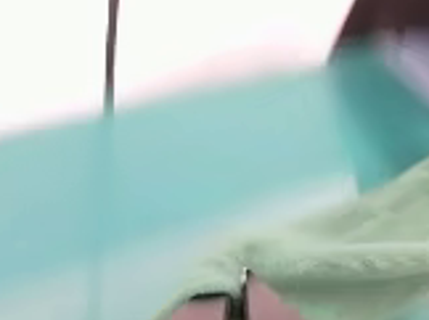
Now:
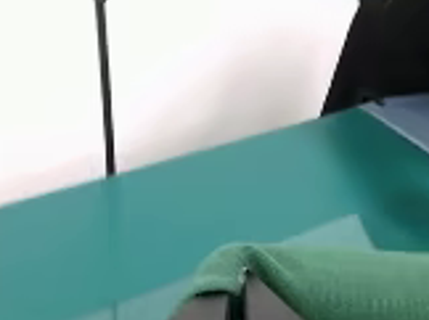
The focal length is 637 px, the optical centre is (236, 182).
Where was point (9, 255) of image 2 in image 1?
out of view
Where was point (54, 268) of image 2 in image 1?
[44, 213]
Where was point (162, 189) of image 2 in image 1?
[161, 134]
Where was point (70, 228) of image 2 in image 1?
[61, 170]
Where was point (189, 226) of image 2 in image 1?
[189, 177]
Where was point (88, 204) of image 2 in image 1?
[82, 146]
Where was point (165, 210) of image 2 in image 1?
[164, 158]
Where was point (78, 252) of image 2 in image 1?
[70, 197]
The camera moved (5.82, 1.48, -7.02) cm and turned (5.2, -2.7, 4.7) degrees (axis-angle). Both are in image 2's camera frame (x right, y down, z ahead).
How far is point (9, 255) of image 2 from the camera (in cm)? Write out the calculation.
Match in image 1: out of view, so can't triangulate
Depth by eye ≈ 101.6 cm
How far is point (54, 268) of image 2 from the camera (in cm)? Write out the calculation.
Match in image 1: (44, 213)
Lens distortion: small
Corrected for the turn = (44, 213) rotated by (-5.2, 2.7, -4.7) degrees = (80, 285)
Disparity in x = 80 - 54 = 26 px
Pixels from centre = 80 - 236 = -156 px
Depth = (focal length · move right - pixels from centre · move ahead) / disparity = (637 · 5.82 - (-156) · (-7.02)) / 26 = (3707.34 - 1095.12) / 26 = 2612.22 / 26 = 100.5 cm
